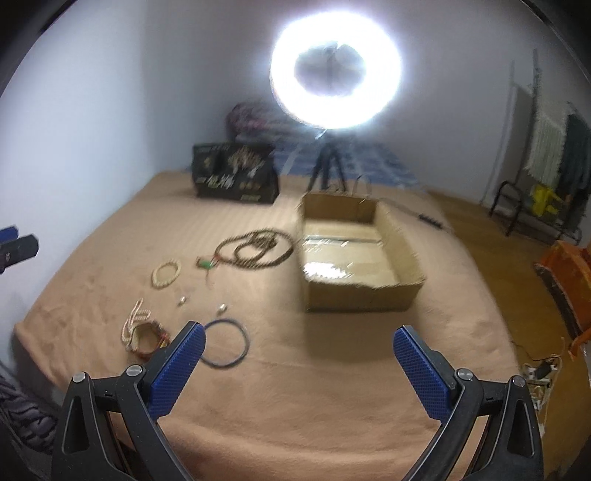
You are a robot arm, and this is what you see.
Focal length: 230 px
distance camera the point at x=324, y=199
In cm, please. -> ~46.7 cm
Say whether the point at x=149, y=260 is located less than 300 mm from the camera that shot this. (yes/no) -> no
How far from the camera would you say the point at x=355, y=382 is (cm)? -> ~23.1 cm
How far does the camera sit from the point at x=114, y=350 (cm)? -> ~22.5 cm
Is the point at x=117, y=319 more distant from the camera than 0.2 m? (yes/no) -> yes
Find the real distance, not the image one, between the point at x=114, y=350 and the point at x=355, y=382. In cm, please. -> ~33.0 cm
